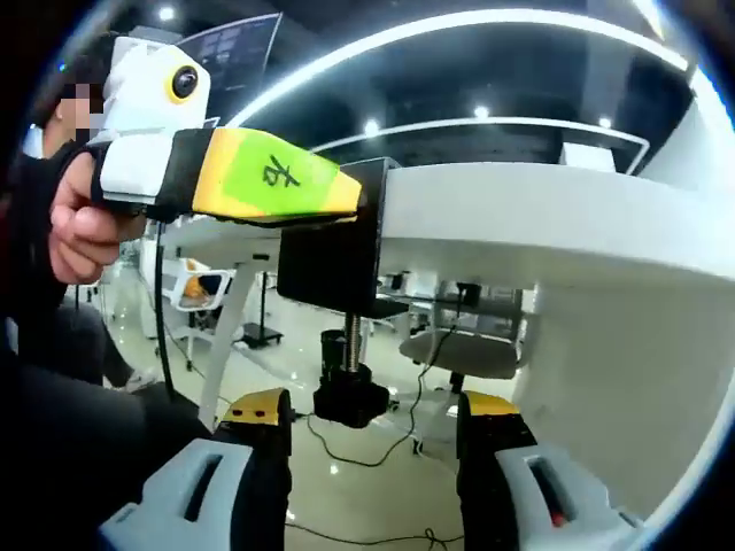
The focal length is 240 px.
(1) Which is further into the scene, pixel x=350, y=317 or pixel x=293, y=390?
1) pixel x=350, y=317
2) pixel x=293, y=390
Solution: 2)
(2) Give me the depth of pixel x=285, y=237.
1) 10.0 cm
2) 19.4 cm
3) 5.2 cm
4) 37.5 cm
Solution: 1)
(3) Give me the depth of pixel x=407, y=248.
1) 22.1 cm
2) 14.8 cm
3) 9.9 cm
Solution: 3)
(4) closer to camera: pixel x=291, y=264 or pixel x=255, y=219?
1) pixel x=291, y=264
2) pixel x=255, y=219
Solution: 2)
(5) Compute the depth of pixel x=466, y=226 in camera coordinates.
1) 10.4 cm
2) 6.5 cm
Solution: 2)
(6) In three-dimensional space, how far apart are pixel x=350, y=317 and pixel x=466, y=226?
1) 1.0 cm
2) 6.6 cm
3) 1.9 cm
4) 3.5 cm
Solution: 2)
